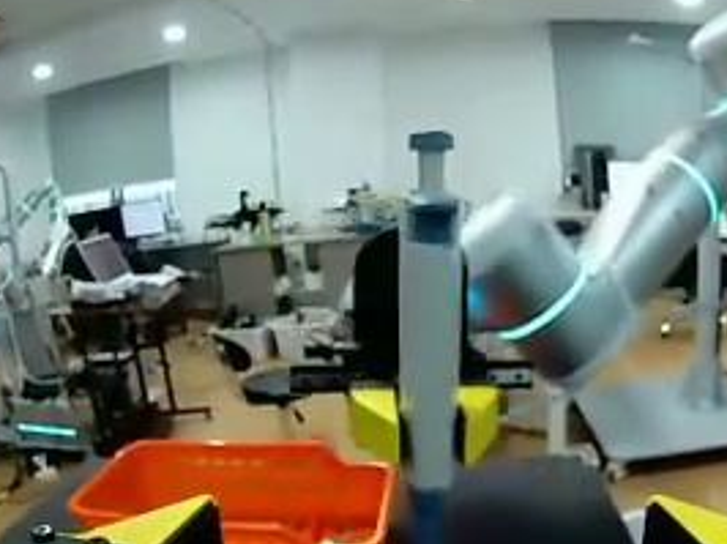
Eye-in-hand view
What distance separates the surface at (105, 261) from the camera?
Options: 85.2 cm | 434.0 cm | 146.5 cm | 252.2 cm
252.2 cm
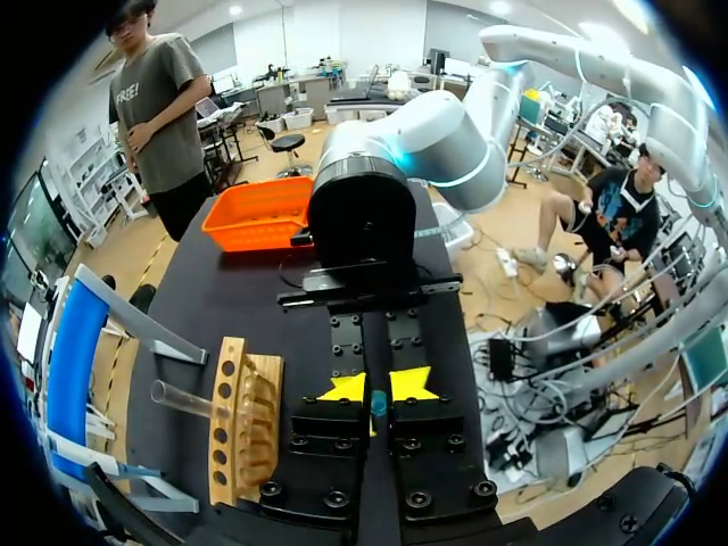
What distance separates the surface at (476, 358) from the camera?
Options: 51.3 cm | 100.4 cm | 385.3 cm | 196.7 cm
100.4 cm
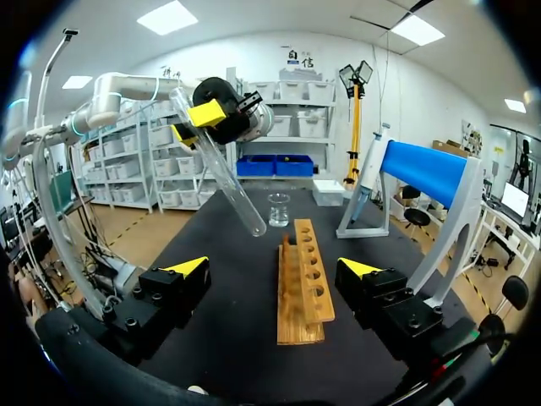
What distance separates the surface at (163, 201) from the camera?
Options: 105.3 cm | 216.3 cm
216.3 cm
